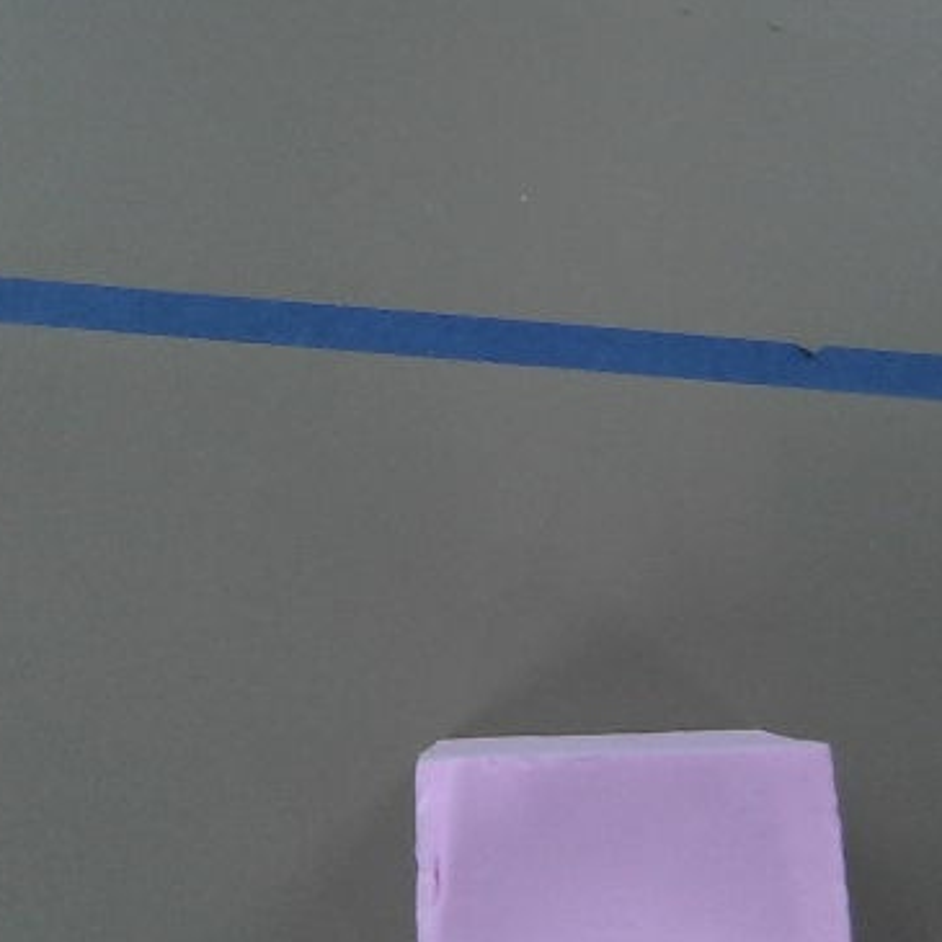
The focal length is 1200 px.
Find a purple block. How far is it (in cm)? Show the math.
Location: (594, 860)
Edges: (419, 859), (842, 859)
Span in pixels = 842 − 419 = 423 px
Physical span ≈ 6.2 cm
Distance from the camera = focal length × physical span ÷ span in pixels = 1200 × 6.2 ÷ 423 = 17.6 cm
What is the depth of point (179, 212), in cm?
26.2
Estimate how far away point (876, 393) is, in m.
0.256
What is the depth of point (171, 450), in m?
0.249
